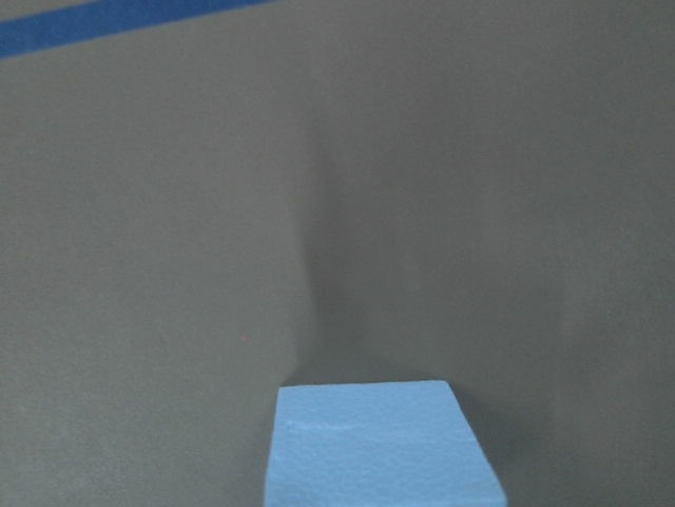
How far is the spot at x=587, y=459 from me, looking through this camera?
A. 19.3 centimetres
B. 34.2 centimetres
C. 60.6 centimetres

A

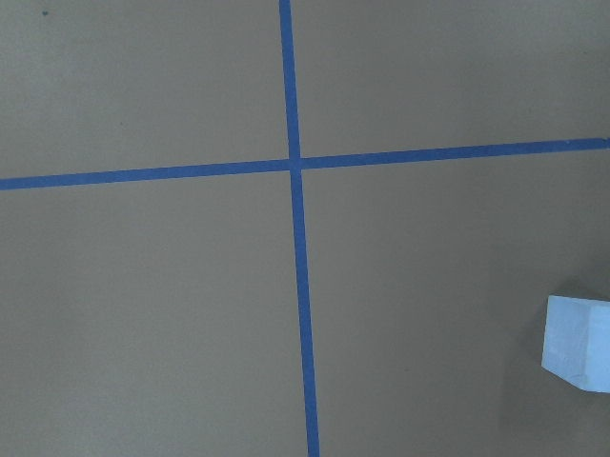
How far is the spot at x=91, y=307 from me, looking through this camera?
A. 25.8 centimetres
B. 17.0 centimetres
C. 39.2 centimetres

C

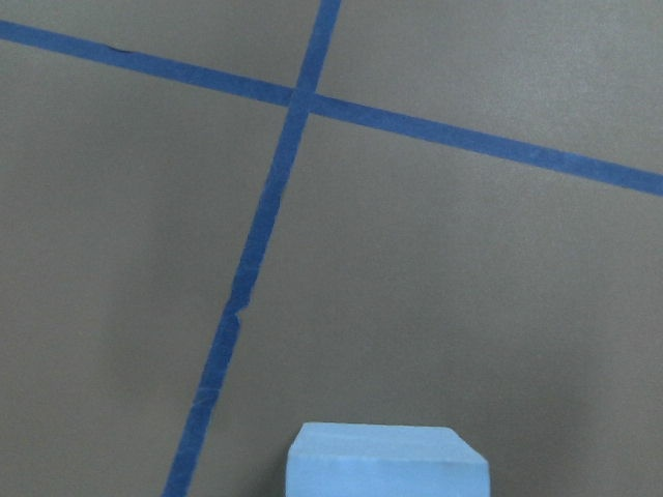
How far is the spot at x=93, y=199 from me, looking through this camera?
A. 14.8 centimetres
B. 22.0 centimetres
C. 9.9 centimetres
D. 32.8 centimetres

B

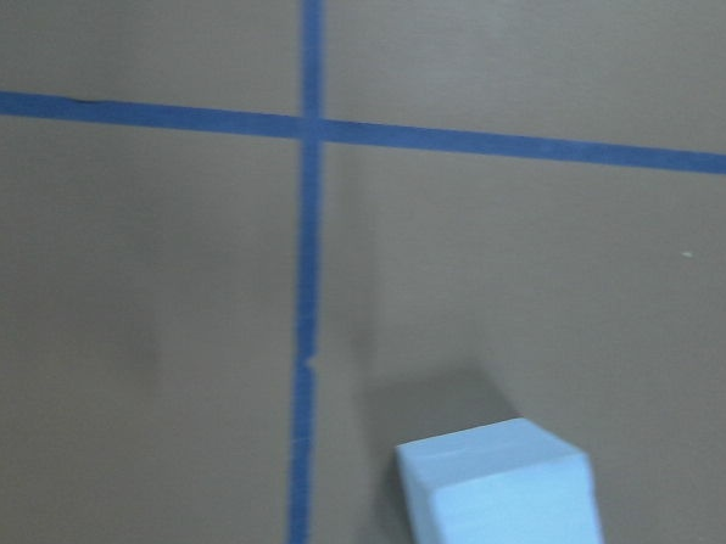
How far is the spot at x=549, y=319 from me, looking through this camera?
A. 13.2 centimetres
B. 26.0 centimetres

B

